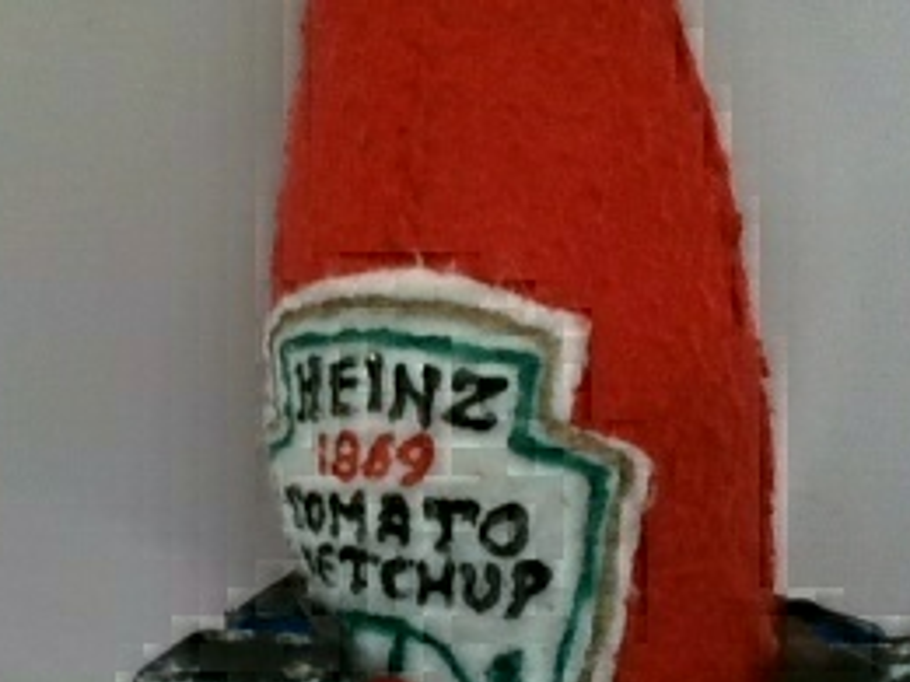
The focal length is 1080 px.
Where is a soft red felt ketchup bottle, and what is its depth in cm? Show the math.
Location: (533, 351)
Edge pixels: (271, 419), (768, 419)
Size in the image = 768 - 271 = 497 px
True size ≈ 6.9 cm
Depth = focal length * true size / size in the image = 1080 * 6.9 / 497 = 15.0 cm
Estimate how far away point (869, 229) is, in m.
0.181
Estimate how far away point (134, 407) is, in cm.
18.0
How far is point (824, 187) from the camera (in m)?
0.180
